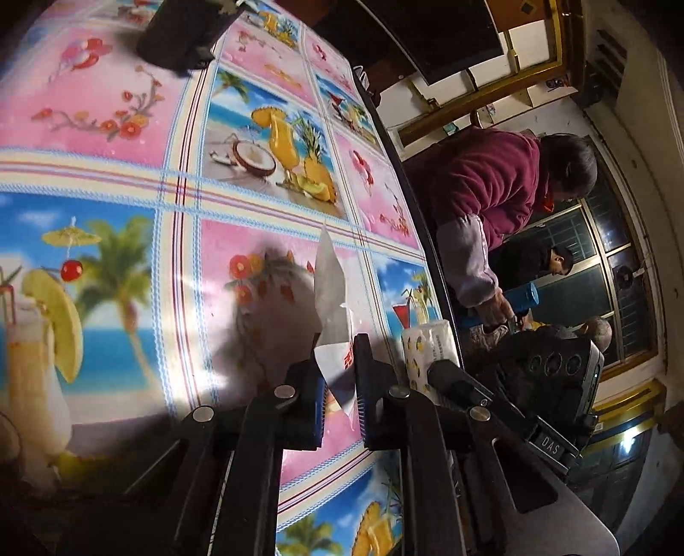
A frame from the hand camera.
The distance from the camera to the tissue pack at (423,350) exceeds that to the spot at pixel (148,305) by 2.7 inches.
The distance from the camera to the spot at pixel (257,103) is 6.6 inches.
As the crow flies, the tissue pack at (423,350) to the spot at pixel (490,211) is 25.0 inches.
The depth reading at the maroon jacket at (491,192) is 20.8 inches.
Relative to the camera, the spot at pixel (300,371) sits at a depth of 3.8 inches.
